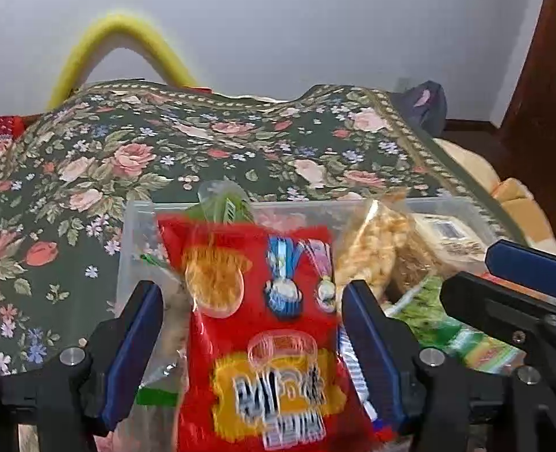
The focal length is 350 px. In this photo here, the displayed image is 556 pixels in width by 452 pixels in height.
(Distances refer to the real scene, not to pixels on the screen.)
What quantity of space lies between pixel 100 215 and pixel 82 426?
24.9 centimetres

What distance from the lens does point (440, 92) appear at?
134.2cm

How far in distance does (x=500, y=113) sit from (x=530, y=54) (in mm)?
445

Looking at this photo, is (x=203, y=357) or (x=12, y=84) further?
(x=12, y=84)

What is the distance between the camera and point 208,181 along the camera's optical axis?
1.046 feet

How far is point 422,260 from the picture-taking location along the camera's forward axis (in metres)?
0.205

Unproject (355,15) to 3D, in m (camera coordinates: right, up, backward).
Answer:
(0.332, 0.853, -1.246)

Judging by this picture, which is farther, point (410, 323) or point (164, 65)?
point (164, 65)

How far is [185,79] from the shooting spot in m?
1.225

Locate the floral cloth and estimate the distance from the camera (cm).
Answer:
[149, 147], 34.2 cm

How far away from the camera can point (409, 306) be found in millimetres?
173

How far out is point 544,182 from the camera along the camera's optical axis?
1601mm

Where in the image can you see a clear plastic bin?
[133, 228]

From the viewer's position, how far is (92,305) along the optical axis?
0.710 ft

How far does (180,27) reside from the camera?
3.574ft

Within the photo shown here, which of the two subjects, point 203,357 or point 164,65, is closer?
point 203,357

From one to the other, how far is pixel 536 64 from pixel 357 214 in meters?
2.129

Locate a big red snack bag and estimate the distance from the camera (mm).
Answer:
[265,342], 125 mm

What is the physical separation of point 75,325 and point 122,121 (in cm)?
27.8

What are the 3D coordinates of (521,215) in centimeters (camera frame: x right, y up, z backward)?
(30.3, 0.6, -36.3)
